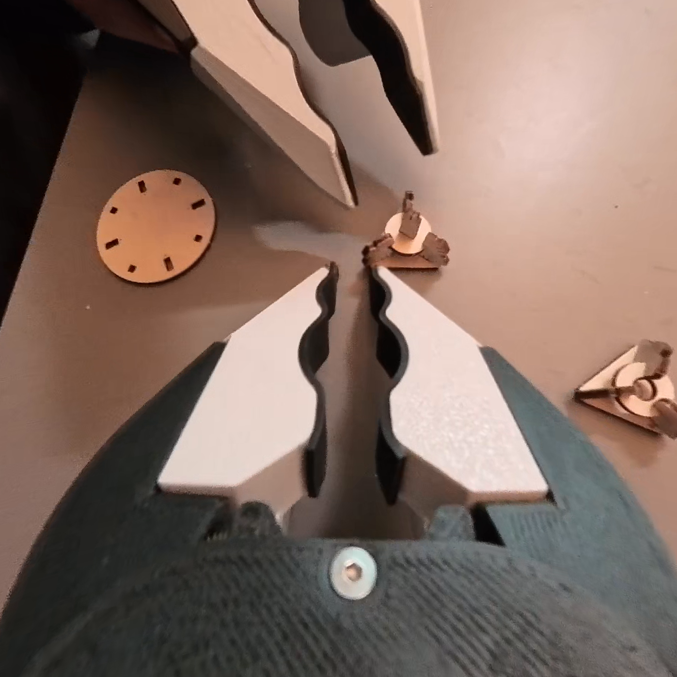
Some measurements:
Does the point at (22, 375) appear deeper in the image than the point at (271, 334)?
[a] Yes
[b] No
a

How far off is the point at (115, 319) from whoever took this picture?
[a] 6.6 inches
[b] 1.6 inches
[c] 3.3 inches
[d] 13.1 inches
a

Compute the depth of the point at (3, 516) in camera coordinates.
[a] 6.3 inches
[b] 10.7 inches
a

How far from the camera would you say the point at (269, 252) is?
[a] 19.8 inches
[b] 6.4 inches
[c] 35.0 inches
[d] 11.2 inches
b

